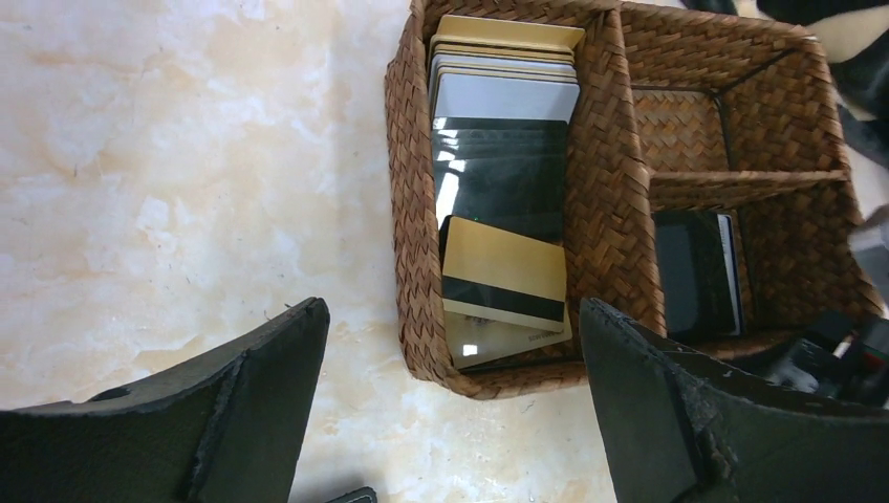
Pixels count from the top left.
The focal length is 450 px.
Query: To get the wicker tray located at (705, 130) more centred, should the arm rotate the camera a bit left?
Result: No
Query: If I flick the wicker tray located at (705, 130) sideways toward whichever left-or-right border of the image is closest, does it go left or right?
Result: Right
